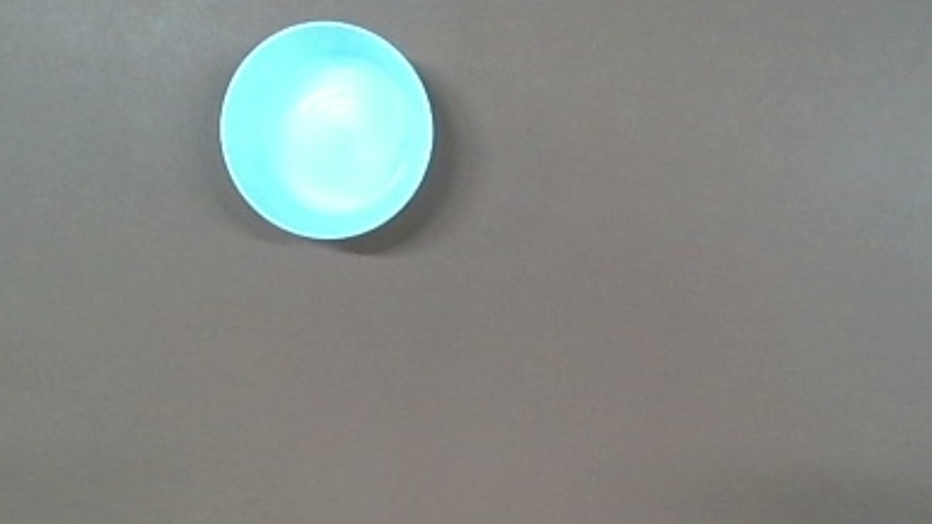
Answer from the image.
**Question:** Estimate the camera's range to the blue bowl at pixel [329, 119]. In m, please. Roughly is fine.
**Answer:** 0.56 m

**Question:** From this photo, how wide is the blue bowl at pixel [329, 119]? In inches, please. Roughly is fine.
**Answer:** 5 in

